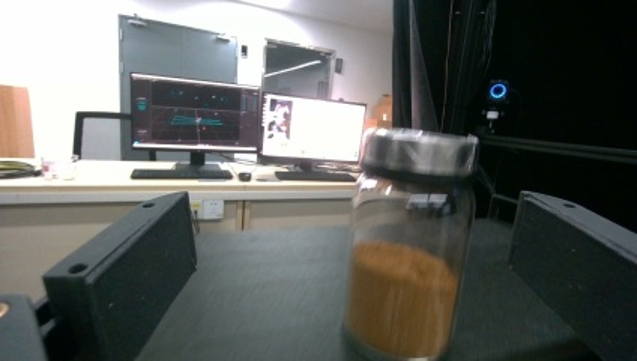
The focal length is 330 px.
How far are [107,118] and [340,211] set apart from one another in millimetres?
1492

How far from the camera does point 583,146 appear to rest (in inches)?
39.61

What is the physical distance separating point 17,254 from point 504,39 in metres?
2.057

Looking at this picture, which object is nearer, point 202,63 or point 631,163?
point 631,163

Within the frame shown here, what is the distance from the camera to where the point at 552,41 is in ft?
4.125

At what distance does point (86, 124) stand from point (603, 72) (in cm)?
242.8

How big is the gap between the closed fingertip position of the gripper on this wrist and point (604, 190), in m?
1.379

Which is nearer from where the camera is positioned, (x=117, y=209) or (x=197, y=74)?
(x=117, y=209)

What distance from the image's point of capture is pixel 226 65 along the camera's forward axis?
3185 mm

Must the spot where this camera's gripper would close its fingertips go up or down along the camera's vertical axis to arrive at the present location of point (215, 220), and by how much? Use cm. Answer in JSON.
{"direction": "down", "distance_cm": 16.3}

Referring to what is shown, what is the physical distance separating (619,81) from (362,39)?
3133mm

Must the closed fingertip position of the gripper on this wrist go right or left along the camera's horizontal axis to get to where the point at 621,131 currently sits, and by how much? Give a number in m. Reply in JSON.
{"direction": "right", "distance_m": 0.983}

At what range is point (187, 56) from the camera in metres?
3.055

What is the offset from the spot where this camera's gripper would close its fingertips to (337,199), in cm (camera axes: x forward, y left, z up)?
(153.9, -8.7, -8.4)

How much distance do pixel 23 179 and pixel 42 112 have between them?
219.5 cm

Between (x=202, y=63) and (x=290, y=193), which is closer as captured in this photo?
(x=290, y=193)

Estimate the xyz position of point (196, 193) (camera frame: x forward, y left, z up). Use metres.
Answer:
(1.359, 0.508, -0.051)

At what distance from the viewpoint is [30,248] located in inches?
45.25

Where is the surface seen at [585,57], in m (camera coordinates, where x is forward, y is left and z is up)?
(1.159, -0.955, 0.440)

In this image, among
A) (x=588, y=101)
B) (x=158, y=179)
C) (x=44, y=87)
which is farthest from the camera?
(x=44, y=87)

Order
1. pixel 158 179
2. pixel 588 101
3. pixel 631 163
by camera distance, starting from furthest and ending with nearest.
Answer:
pixel 158 179 → pixel 588 101 → pixel 631 163

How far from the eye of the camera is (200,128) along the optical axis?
64.61 inches

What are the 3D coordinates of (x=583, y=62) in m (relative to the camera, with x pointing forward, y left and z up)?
(1.164, -0.954, 0.426)

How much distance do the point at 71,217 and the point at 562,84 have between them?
1.884m

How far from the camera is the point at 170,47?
118.09 inches

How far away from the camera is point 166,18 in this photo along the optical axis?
3.016 metres

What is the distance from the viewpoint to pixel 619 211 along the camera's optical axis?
1070mm
